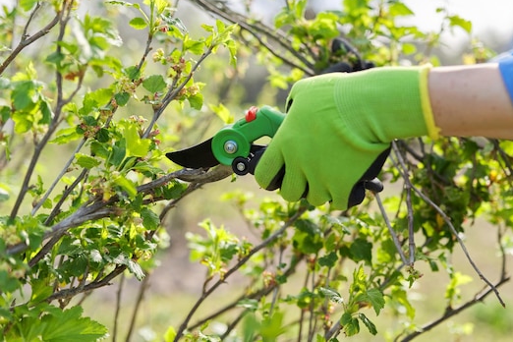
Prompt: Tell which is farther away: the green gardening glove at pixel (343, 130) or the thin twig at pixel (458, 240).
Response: thin twig

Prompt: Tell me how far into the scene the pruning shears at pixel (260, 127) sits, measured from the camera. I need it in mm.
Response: 922

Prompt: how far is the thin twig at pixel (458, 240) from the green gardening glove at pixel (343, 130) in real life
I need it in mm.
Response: 239

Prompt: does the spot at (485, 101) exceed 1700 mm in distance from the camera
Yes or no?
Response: no

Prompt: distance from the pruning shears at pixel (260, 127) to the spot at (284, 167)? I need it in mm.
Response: 62

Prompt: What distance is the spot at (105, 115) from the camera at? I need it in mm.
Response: 867

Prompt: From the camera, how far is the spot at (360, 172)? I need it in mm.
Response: 845

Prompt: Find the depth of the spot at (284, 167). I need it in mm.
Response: 879

